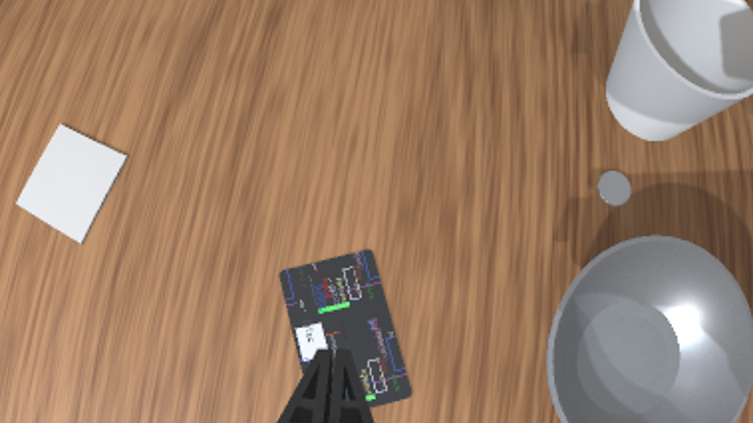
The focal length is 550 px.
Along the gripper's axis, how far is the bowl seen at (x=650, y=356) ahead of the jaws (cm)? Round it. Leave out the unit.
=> 11
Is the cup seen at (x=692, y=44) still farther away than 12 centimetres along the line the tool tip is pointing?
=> Yes.
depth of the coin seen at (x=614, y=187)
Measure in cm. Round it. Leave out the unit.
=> 31
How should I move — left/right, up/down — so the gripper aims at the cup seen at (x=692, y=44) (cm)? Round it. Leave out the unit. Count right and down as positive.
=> 22, -3
